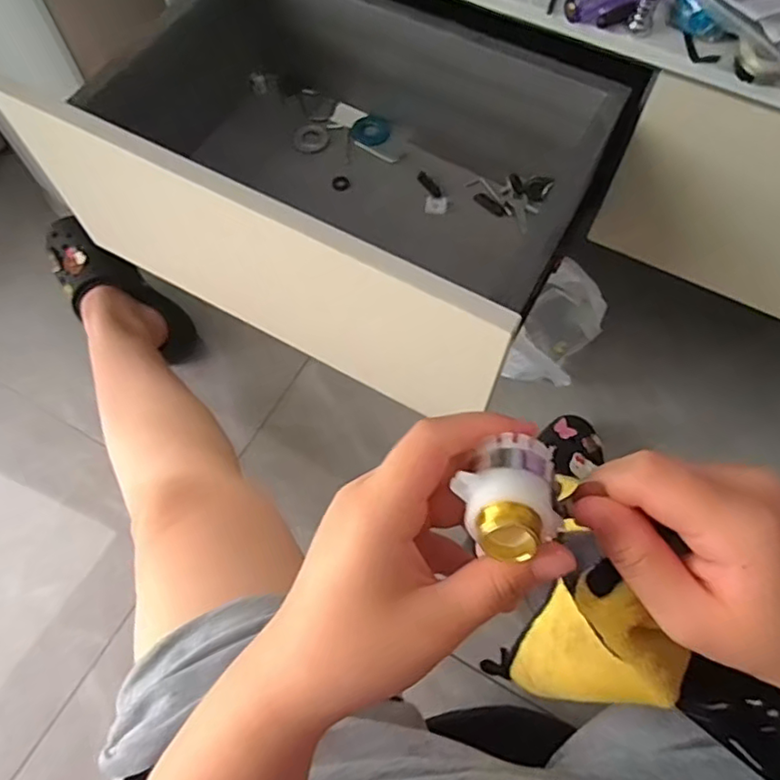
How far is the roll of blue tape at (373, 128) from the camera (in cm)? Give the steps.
Edges: (350, 130), (391, 130)
True span ≈ 5.0 cm
Span in the image = 391 − 350 = 41 px
Focal length ≈ 600 px
Depth = focal length × true span / span in the image = 600 × 5.0 / 41 = 73.2 cm
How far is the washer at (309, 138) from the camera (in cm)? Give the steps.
Edges: (293, 138), (330, 138)
True span ≈ 4.4 cm
Span in the image = 330 − 293 = 37 px
Depth = focal length × true span / span in the image = 600 × 4.4 / 37 = 71.4 cm
